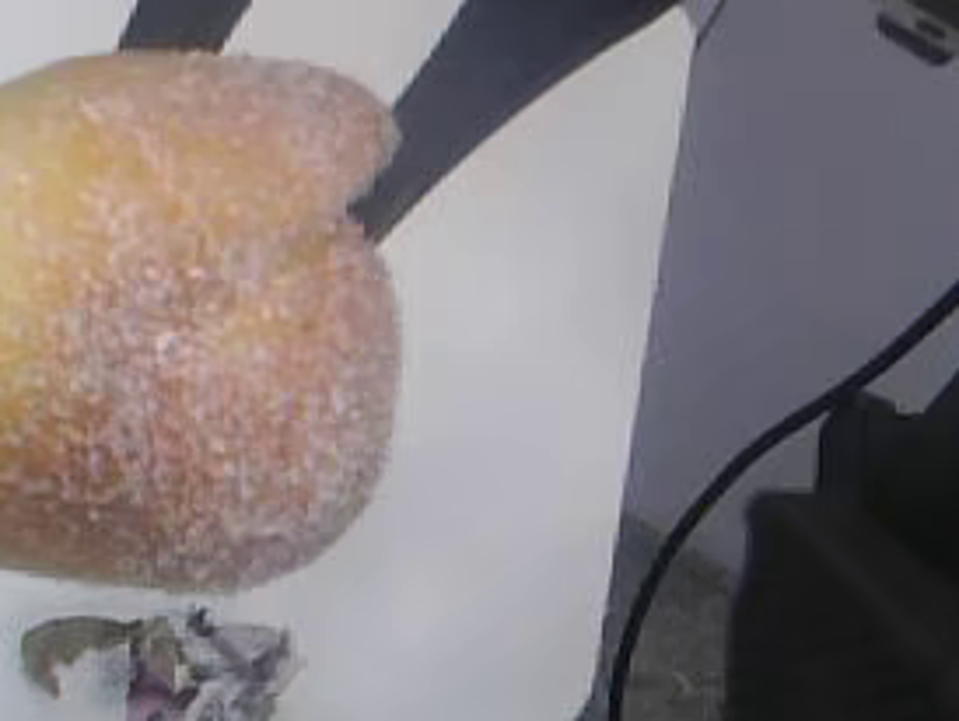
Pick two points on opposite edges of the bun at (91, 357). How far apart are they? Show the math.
Real size ≈ 5.0 cm
Opposite edges: (91, 57), (91, 579)
Apparent size = 579 − 57 = 522 px
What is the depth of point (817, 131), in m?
1.041
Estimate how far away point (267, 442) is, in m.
0.161
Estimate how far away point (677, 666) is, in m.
1.490
